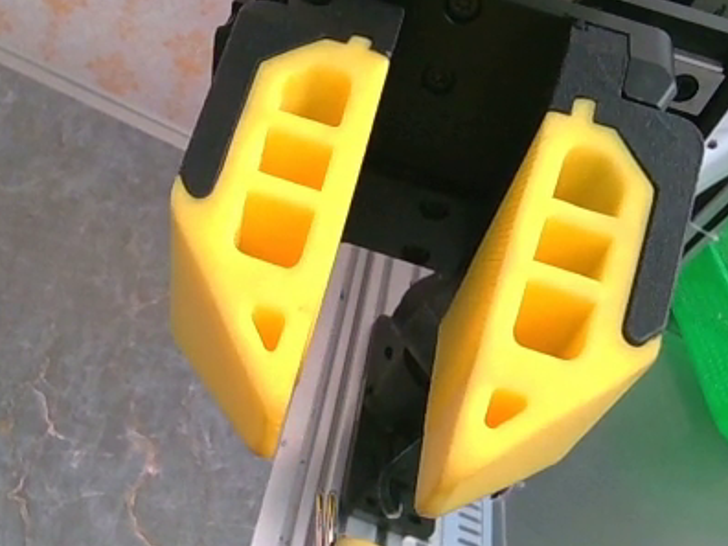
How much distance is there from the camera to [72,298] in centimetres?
50.5

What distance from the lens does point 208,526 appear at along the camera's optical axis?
431 millimetres

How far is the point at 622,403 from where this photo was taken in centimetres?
71.1

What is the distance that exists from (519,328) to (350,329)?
0.506 metres

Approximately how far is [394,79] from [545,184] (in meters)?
0.046

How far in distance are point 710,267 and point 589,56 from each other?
2.441 feet

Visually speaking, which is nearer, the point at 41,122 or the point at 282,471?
the point at 282,471

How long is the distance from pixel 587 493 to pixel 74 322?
1.409ft

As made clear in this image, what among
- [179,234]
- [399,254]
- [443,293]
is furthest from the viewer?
[443,293]

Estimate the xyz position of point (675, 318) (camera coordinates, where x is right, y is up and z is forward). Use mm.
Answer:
(354, -54, 847)

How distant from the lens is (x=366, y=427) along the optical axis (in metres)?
0.534

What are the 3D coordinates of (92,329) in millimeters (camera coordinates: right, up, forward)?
(-191, -40, 494)

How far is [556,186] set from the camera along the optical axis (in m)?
0.120

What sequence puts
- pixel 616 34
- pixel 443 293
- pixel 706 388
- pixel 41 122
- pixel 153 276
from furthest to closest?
pixel 706 388 → pixel 41 122 → pixel 153 276 → pixel 443 293 → pixel 616 34

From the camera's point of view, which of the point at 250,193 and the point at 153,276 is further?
the point at 153,276

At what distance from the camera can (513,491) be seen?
56.6 centimetres

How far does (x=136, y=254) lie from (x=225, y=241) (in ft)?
1.601

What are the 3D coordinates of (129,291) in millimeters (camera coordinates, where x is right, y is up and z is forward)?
(-177, -14, 534)

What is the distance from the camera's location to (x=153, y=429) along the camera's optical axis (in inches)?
18.16

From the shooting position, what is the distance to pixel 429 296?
1.518 feet

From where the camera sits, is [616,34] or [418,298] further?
[418,298]

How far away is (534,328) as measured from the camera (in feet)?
0.370

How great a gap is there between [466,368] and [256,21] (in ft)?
0.216
